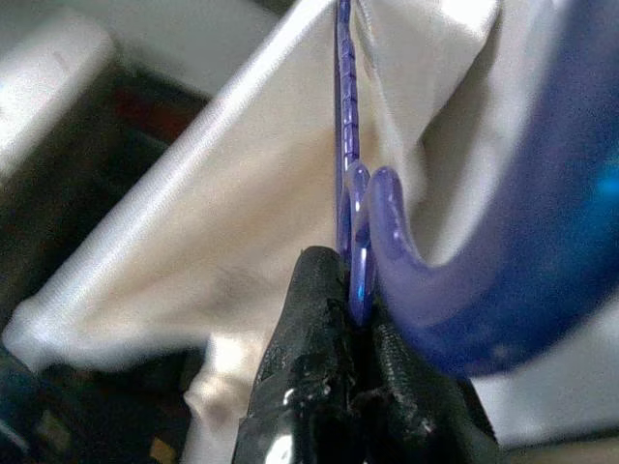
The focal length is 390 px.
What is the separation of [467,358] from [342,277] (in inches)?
1.02

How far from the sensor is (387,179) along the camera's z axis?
77 millimetres

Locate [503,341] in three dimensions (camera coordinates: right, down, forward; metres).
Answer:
(0.029, 0.016, 0.057)

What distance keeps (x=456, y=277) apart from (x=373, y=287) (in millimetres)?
15

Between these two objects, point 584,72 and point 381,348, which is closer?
point 584,72

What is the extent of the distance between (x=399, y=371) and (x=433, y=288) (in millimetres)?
15

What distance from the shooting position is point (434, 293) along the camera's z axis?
0.065 m

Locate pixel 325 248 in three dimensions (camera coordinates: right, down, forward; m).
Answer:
(0.004, 0.004, 0.086)

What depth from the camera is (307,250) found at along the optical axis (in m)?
0.087

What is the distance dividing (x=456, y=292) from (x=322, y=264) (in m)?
0.027

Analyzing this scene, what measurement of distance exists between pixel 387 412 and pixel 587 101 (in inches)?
2.02

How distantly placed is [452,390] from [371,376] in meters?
0.014

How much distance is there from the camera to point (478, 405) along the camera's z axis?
0.065 meters

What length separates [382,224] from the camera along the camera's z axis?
7.1 centimetres

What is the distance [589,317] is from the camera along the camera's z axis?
49 mm

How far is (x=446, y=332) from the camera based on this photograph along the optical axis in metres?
0.063

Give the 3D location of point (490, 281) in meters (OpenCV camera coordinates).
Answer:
(0.027, 0.008, 0.056)

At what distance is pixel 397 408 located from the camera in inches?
2.40

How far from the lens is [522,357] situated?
5.7cm
